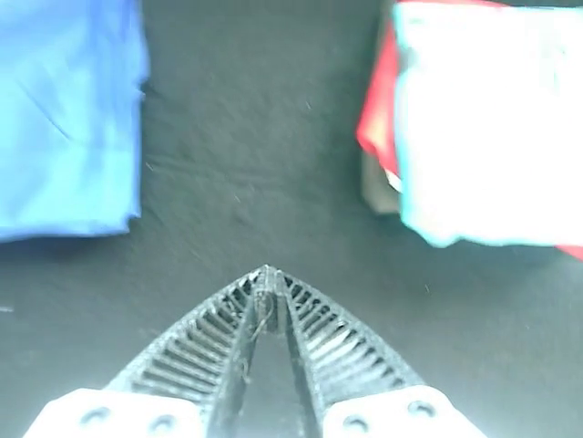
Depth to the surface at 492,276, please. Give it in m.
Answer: 0.286
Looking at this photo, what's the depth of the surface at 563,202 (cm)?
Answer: 21.9
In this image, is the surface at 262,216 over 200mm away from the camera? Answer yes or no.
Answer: yes
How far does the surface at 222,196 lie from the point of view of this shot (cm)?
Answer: 27.3
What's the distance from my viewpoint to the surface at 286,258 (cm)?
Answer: 27.2
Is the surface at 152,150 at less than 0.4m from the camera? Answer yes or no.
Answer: yes
